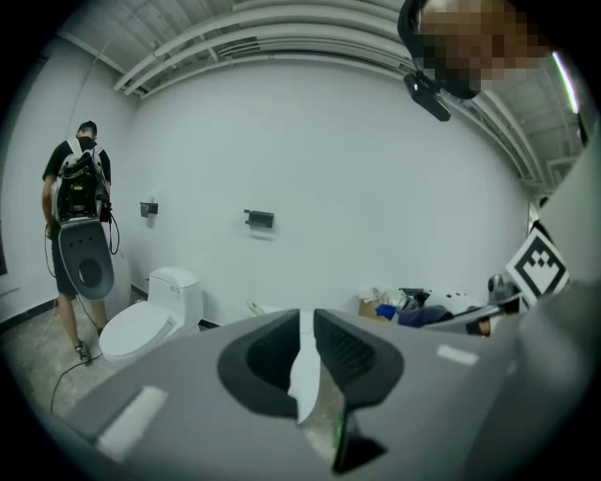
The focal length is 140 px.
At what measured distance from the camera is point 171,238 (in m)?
0.983

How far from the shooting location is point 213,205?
93.1 centimetres

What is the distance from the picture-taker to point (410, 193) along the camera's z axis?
84.1 cm

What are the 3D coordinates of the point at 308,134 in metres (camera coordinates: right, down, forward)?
(0.037, -0.716, 0.827)

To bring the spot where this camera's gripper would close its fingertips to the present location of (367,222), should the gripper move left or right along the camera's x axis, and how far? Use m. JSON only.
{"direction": "right", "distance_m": 0.425}

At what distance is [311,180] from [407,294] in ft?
3.454

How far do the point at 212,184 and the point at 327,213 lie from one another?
0.863m

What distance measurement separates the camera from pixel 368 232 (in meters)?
0.903

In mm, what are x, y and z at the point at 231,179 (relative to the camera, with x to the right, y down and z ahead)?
(-507, -431, 898)

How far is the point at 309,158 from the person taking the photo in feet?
2.800

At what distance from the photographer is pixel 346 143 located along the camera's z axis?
82.3cm

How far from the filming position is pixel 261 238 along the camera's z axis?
3.116 ft

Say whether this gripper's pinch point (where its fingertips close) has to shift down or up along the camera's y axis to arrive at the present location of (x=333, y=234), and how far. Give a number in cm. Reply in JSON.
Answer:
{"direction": "up", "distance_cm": 9.3}

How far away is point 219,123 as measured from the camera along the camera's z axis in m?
0.831

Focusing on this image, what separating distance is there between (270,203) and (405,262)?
1.057 metres

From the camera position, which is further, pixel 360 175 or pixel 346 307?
pixel 346 307

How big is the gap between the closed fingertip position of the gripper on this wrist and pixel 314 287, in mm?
917

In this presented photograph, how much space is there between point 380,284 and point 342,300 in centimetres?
31.1

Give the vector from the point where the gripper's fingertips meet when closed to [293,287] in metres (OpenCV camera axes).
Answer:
(-0.076, 0.290, 0.878)

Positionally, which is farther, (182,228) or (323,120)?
(182,228)

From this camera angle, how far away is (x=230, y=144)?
0.857m

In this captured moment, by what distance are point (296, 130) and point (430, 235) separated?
125.1cm

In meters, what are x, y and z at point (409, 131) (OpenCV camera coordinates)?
(0.822, -0.836, 0.771)

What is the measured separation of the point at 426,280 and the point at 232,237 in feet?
5.126

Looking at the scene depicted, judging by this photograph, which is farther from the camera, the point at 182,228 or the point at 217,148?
the point at 182,228
